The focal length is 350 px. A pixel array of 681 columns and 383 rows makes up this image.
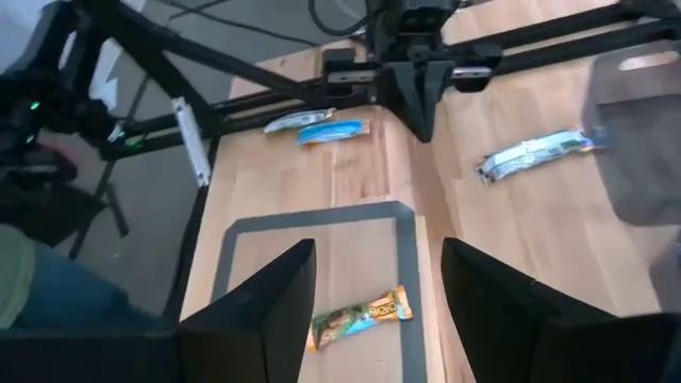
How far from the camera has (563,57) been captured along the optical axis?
520 mm

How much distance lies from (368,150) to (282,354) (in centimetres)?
49.8

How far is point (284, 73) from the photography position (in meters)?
0.72

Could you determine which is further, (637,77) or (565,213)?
(637,77)

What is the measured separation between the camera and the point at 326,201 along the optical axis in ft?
1.74

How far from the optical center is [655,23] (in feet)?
1.58

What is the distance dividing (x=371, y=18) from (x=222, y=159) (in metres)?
0.40

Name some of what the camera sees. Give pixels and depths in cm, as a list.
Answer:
- tan bar (358, 316): 41.2 cm

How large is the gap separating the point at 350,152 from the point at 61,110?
1.734 ft

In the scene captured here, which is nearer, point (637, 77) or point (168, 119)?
point (637, 77)

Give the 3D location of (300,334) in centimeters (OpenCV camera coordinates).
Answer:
(-1.1, 3.5, 8.4)

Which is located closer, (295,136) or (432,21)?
(432,21)

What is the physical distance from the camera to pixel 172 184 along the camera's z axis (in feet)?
2.17

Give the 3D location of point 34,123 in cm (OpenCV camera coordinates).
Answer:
(-51.9, -11.5, 57.0)

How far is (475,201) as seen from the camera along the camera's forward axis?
455 millimetres

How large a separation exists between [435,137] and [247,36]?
6.700 feet

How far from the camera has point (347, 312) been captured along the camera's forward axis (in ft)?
1.38

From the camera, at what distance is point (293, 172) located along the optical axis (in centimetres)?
58.0
